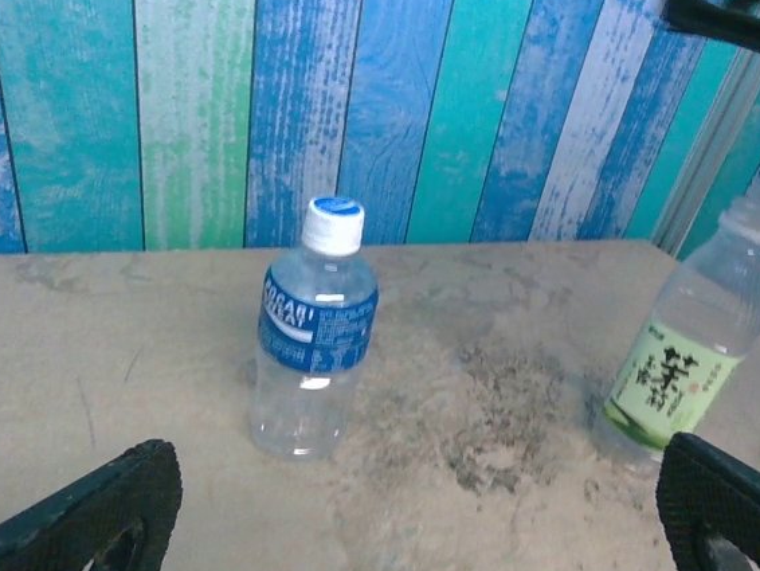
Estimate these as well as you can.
Prompt: How far is the blue label located at (312, 337) located from the white cap located at (333, 229)? In m, please. Format: JSON
Response: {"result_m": 0.058}

Prompt: Would you mind estimating how wide the white cap located at (333, 229) is? In m, please. Format: JSON
Response: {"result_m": 0.029}

Prompt: Looking at the picture, what's the actual width of the bottle located at (318, 309)? In m, please. Format: JSON
Response: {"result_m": 0.061}

Prompt: depth from camera for the blue label located at (312, 337)
In m, please. Format: JSON
Response: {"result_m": 0.276}

Prompt: Give me the depth of the bottle located at (318, 309). In m, please. Format: JSON
Response: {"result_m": 0.270}

